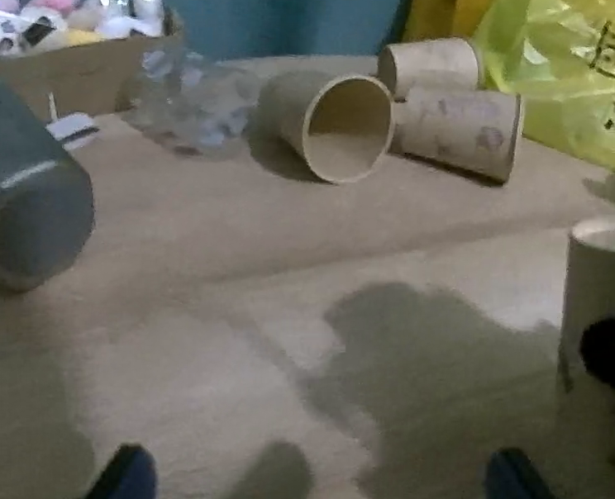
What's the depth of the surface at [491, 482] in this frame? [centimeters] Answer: 10 centimeters
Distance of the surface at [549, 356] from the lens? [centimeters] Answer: 23 centimeters
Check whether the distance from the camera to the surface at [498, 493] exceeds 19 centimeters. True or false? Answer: false
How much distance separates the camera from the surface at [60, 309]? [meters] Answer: 0.22 meters
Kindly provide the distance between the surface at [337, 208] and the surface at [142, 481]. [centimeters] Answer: 23 centimeters
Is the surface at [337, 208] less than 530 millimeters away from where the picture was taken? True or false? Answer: true
